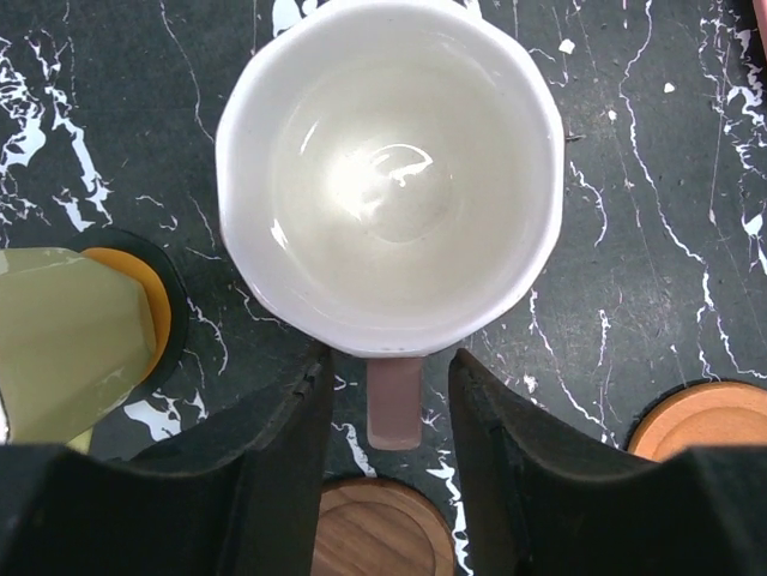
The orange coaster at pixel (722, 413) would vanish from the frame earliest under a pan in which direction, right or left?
Left.
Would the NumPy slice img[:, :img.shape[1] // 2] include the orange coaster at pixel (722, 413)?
No.
